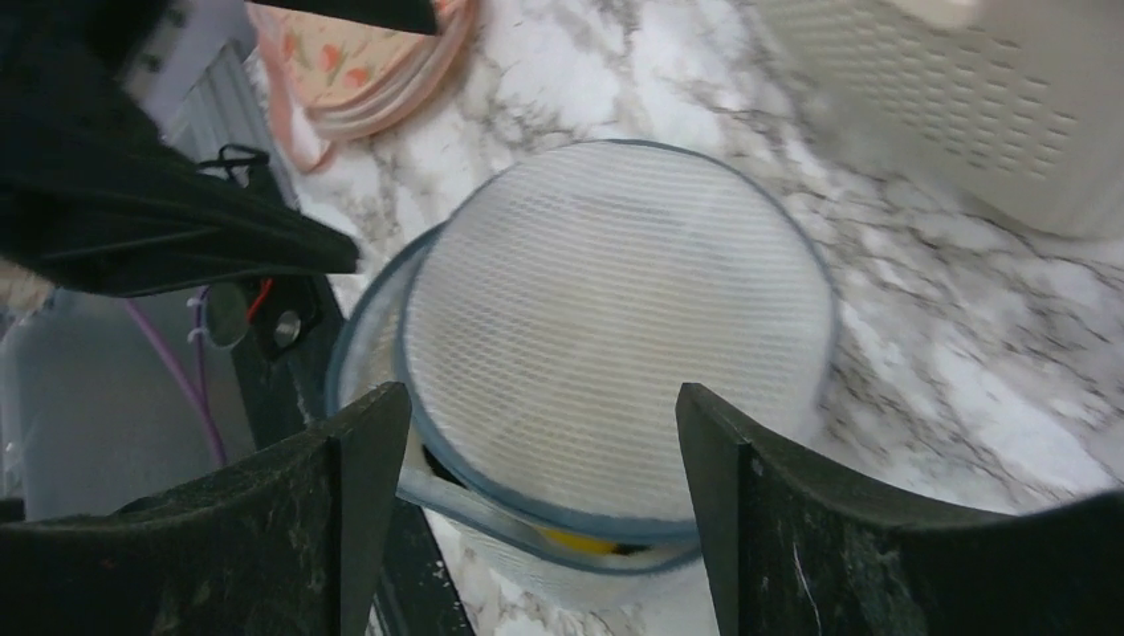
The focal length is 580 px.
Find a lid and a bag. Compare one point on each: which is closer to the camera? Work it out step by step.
Lid: pixel (622, 277), depth ≈ 22.6 cm
Bag: pixel (353, 73), depth ≈ 46.4 cm
Depths: 22.6 < 46.4
Closer: lid
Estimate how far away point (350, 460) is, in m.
0.107
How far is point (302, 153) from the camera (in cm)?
50.3
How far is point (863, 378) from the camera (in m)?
0.263
